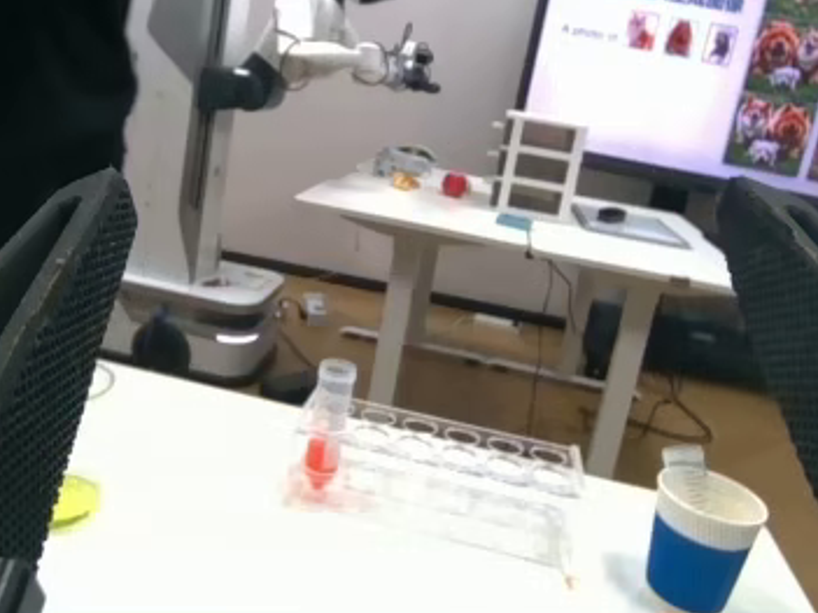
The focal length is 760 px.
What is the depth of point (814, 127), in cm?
290.3
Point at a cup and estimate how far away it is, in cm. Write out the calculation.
Pixel: (709, 511)
Opposite edges: (664, 597), (723, 475)
Apparent size = sqrt((723 - 664)^2 + (597 - 475)^2) = 136 px
Real size ≈ 10.5 cm
Depth = focal length * real size / apparent size = 760 * 10.5 / 136 = 58.7 cm
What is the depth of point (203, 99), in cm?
232.4
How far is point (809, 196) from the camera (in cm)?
295.6
